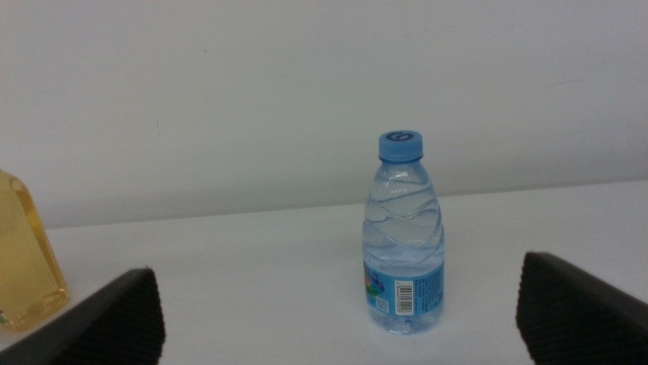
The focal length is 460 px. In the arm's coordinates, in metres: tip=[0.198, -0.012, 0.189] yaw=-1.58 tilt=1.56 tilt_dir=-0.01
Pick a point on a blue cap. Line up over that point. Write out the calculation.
Blue cap: pixel (399, 142)
Spot straight below the gripper: below the picture
Error right in the picture ≈ 0.045 m
Error up in the picture ≈ 0.202 m
Picture right, in the arm's axes = (cos(yaw), sin(yaw)) = (cos(-1.58), sin(-1.58)) = (-0.009, -1.000)
Picture up, in the arm's axes = (-sin(yaw), cos(yaw)) = (1.000, -0.009)
Move = error right * picture right + error up * picture up = 0.045 * (-0.009, -1.000) + 0.202 * (1.000, -0.009) = (0.202, -0.047) m
New position = tip + move = (0.198, -0.012) + (0.202, -0.047) = (0.400, -0.059) m
Length of the move = sqrt(0.202^2 + (-0.047)^2) = 0.207 m
Lined up already (within 0.02 m)? 0.207 >= 0.02, so no
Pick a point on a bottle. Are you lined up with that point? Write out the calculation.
Bottle: pixel (403, 241)
Spot straight below the gripper: below the picture
Error right in the picture ≈ 0.046 m
Error up in the picture ≈ 0.195 m
Picture right, in the arm's axes = (cos(yaw), sin(yaw)) = (cos(-1.58), sin(-1.58)) = (-0.009, -1.000)
Picture up, in the arm's axes = (-sin(yaw), cos(yaw)) = (1.000, -0.009)
Move = error right * picture right + error up * picture up = 0.046 * (-0.009, -1.000) + 0.195 * (1.000, -0.009) = (0.195, -0.048) m
New position = tip + move = (0.198, -0.012) + (0.195, -0.048) = (0.393, -0.060) m
Length of the move = sqrt(0.195^2 + (-0.048)^2) = 0.201 m
Lined up (within 0.02 m)? 0.201 >= 0.02, so no
